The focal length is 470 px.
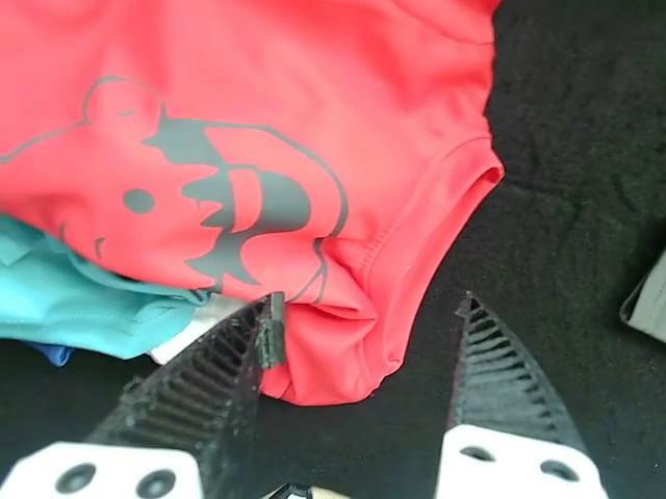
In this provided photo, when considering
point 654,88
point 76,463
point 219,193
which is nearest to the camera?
point 76,463

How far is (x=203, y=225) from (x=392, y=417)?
0.620 feet

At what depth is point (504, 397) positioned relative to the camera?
0.299 ft

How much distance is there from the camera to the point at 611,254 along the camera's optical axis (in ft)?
0.95

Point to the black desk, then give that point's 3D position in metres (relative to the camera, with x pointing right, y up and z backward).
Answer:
[583,157], at (0.154, 0.050, -0.281)

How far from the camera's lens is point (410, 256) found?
0.23 m

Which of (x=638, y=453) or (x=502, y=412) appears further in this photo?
(x=638, y=453)

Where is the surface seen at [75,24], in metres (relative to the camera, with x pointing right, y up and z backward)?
(-0.091, 0.081, -0.176)

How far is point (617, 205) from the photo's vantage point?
0.939 feet

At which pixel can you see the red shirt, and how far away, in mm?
[260,125], 190 mm

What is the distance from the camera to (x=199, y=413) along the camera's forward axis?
0.292ft

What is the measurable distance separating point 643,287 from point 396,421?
172 mm

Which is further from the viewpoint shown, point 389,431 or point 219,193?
point 389,431

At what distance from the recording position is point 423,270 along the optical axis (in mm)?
274

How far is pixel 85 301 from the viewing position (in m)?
0.24

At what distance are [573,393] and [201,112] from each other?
28.3cm

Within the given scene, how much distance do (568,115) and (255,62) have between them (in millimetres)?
188

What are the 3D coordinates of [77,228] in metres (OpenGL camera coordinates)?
(-0.090, 0.005, -0.175)

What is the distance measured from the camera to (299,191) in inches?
7.45
